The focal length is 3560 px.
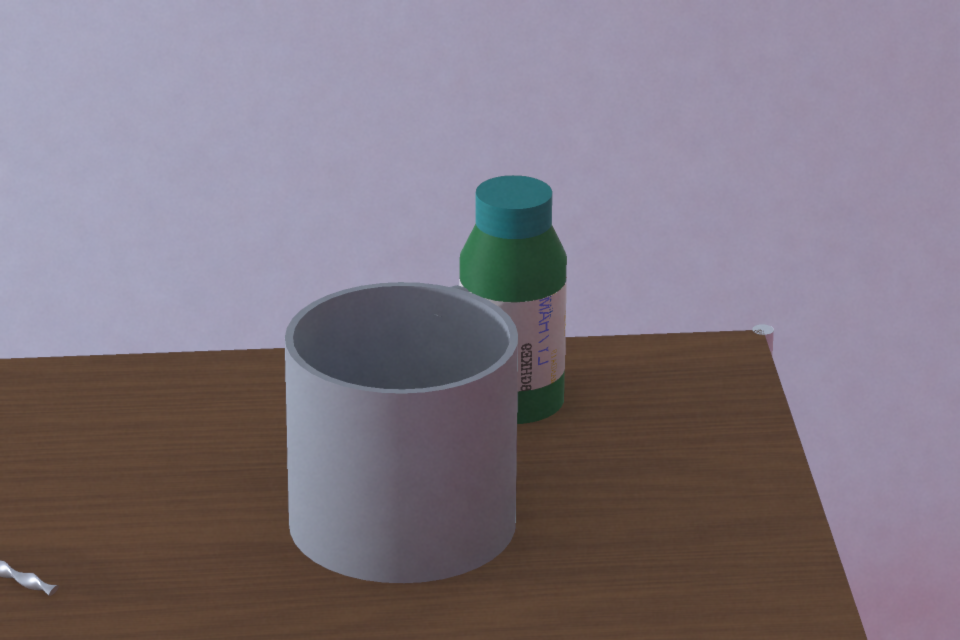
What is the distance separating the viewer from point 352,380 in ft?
4.461

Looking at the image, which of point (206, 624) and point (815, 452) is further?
point (815, 452)

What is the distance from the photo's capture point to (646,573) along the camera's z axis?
131.8cm

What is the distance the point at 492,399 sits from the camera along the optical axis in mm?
1293

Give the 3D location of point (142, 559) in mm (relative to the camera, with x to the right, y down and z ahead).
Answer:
(-126, 89, 1325)

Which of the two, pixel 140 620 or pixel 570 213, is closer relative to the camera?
pixel 140 620

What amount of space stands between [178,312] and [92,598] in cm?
84.2

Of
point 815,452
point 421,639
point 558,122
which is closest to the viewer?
point 421,639

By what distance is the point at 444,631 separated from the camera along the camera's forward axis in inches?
50.51

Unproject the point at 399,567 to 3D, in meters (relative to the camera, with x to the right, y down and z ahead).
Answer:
(-0.030, 0.091, 1.308)

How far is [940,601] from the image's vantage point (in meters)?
2.342

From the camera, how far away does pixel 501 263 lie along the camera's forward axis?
1385 mm

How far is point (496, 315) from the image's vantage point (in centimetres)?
132.9

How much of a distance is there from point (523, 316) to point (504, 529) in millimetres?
103

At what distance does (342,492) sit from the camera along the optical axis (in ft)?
4.263

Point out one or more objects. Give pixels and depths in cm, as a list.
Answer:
- bottle (522, 283): 138.6 cm

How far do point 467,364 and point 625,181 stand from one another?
809 mm

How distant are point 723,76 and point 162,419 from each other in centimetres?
78.5
